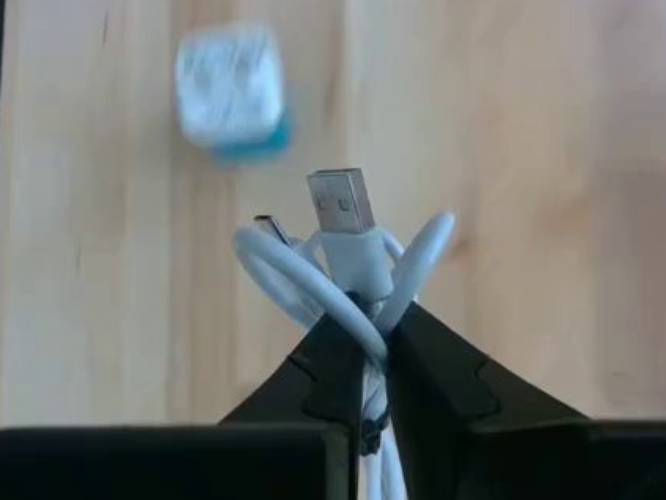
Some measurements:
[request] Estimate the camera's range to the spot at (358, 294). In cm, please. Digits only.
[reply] 9.9
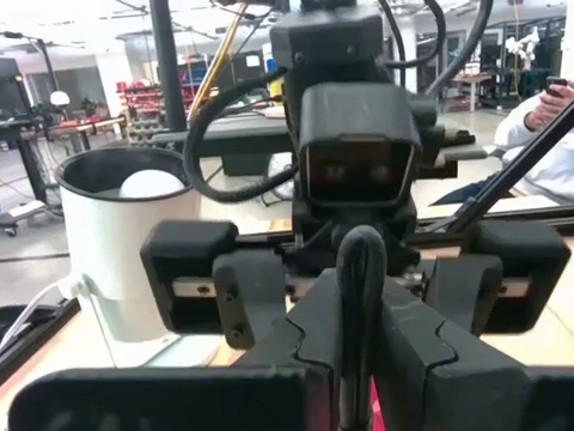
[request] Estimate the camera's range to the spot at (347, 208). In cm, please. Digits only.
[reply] 18.3
